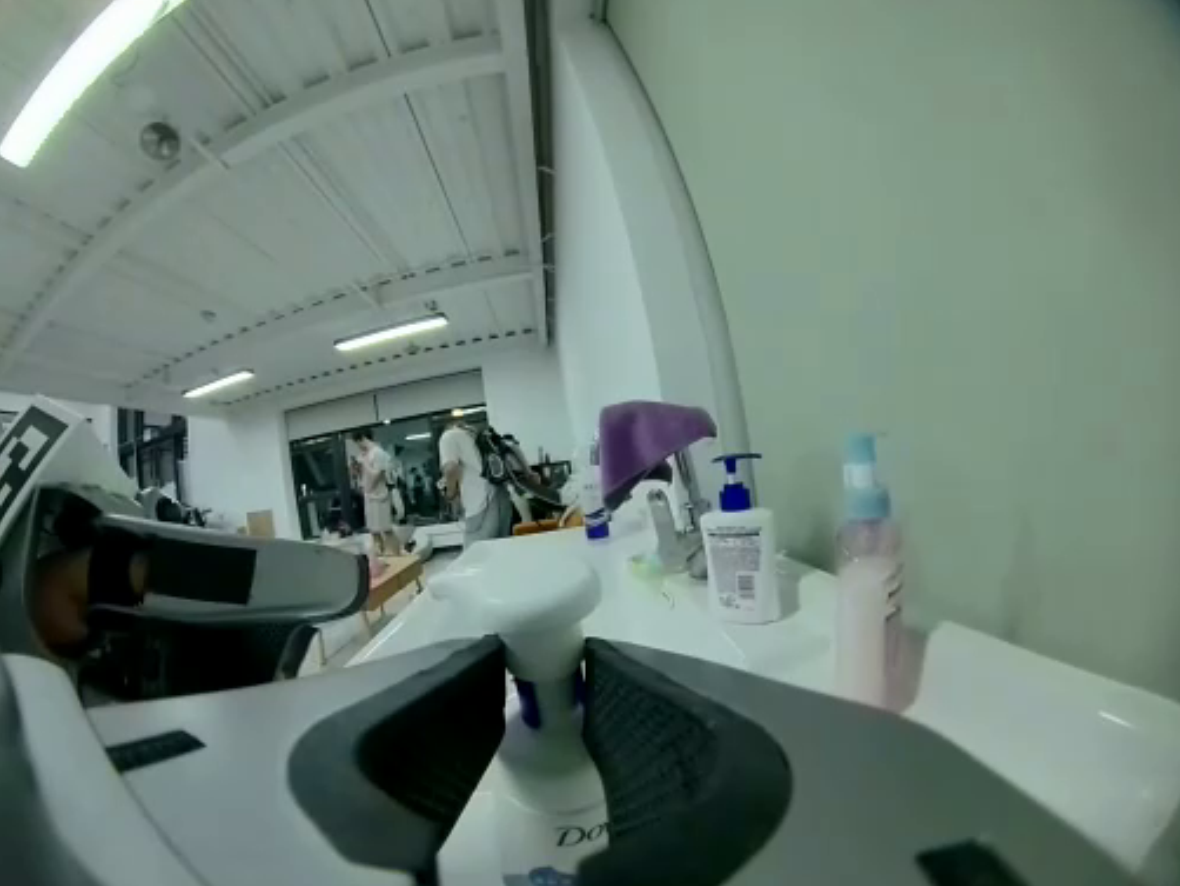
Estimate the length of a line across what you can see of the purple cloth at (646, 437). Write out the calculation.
Actual span ≈ 15.0 cm
Edge pixels: (599, 464), (698, 408)
Span in the image = √((698 − 599)² + (464 − 408)²) = 114 px
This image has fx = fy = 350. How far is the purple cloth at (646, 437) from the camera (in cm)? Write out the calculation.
Distance = focal length × actual span ÷ span in the image = 350 × 15.0 ÷ 114 = 46.1 cm
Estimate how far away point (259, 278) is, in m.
2.130
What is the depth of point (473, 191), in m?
2.018
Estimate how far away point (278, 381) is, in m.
3.581
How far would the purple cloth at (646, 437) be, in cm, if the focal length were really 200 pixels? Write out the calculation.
Distance = focal length × actual span ÷ span in the image = 200 × 15.0 ÷ 114 = 26.3 cm
